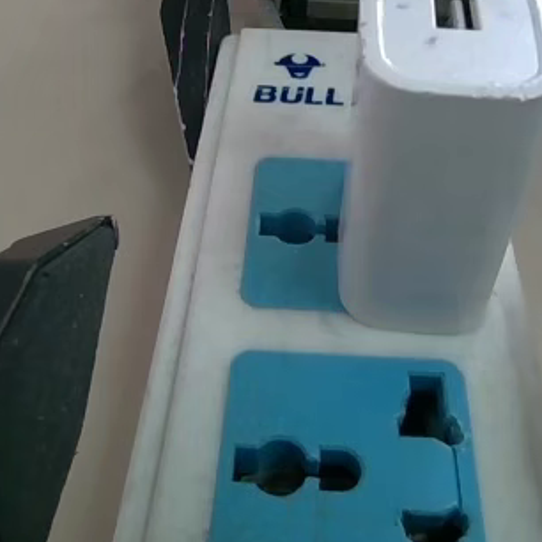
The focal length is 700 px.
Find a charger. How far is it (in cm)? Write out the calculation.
Position in the image: (445, 116)
Edge pixels: (354, 124), (537, 139)
Apparent size = sqrt((537 - 354)**2 + (139 - 124)**2) = 184 px
True size ~ 2.3 cm
Depth = focal length * true size / apparent size = 700 * 2.3 / 184 = 8.7 cm
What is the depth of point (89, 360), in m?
0.097
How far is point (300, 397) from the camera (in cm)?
9.5
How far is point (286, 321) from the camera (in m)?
0.107
